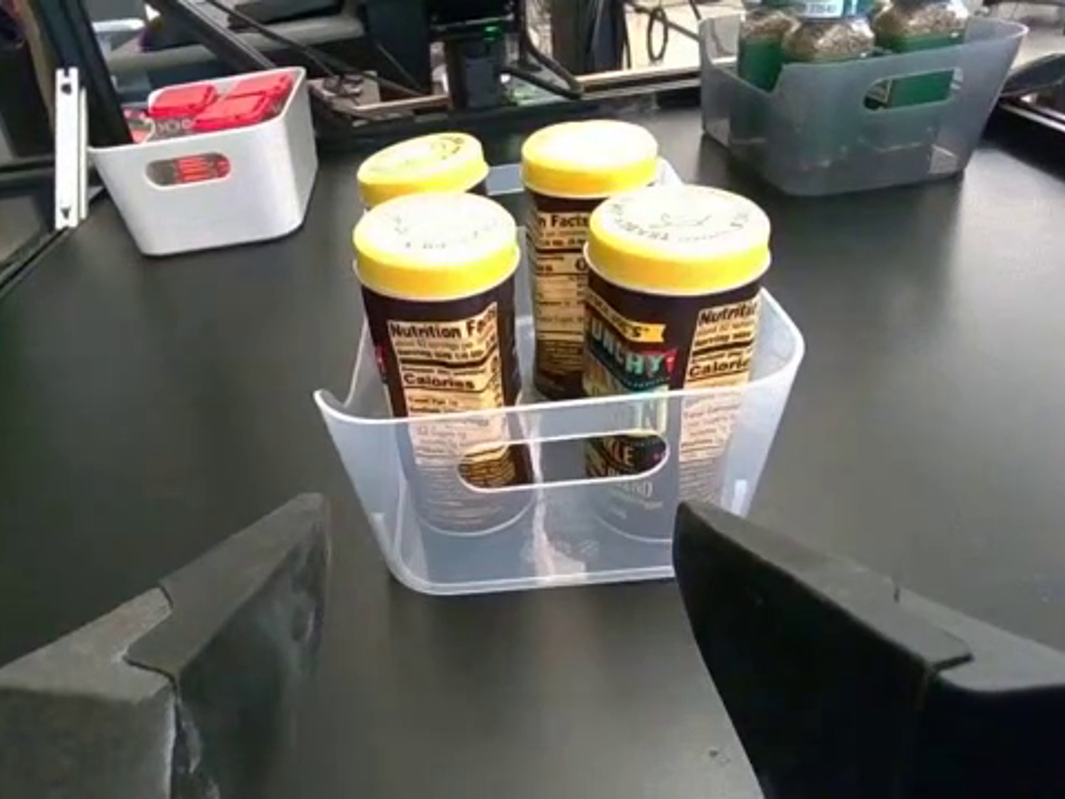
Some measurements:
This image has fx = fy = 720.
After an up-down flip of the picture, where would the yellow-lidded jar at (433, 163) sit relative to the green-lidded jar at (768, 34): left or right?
left

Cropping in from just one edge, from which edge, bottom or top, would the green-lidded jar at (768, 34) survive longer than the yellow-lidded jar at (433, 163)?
bottom

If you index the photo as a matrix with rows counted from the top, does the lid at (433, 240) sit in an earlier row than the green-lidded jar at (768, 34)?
no

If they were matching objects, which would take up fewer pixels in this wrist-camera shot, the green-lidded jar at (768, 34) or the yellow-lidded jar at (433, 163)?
the green-lidded jar

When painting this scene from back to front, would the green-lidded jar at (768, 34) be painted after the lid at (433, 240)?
no

